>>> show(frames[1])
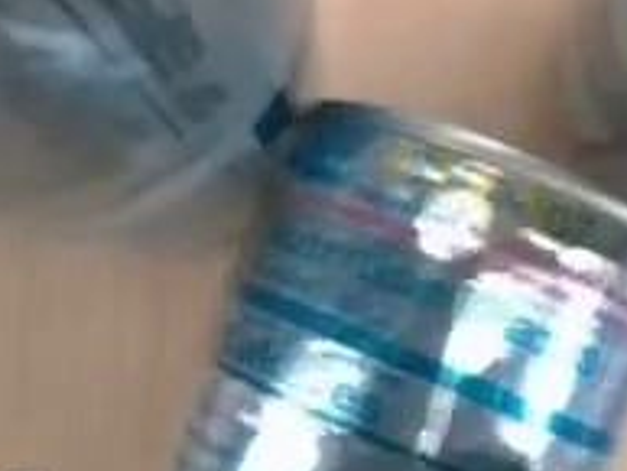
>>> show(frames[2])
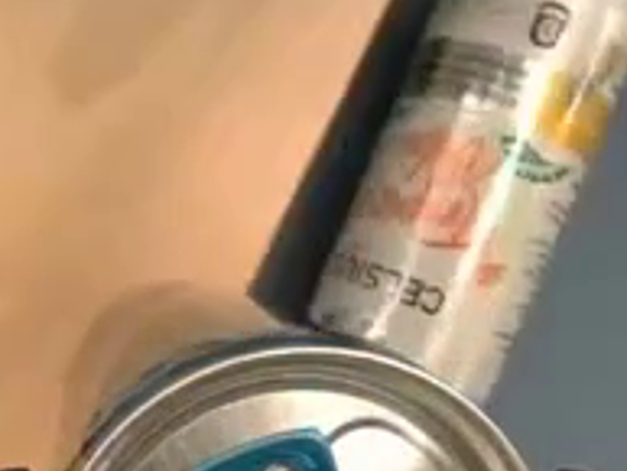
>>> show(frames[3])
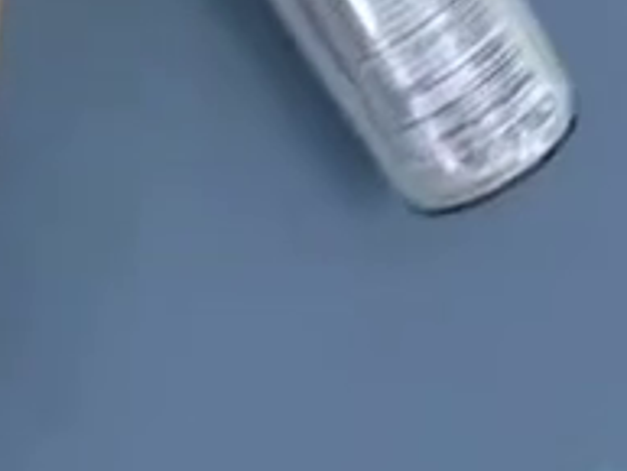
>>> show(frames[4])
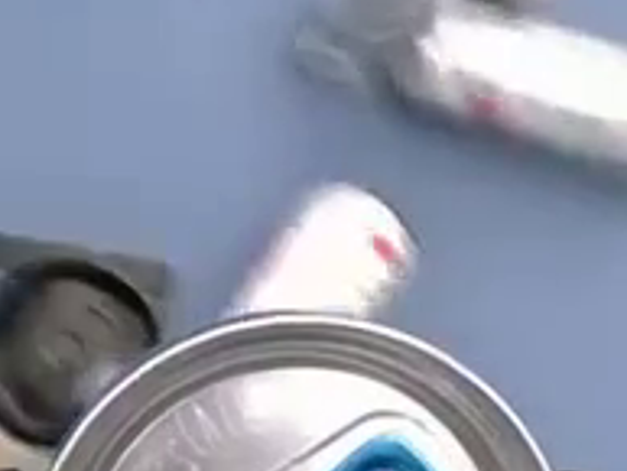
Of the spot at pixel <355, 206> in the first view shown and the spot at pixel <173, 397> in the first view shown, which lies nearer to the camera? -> The spot at pixel <355, 206> in the first view shown.
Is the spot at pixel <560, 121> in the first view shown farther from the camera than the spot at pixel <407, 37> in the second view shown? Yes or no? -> No.
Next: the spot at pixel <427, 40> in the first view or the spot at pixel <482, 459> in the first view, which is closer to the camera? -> The spot at pixel <482, 459> in the first view.
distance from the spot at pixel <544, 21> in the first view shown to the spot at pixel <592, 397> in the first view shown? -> About 5.8 cm.
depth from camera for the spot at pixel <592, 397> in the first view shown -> About 10.9 cm.
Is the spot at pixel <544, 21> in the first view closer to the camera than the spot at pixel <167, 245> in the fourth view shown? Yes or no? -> Yes.
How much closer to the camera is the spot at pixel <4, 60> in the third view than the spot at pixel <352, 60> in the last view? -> 25.7 cm.
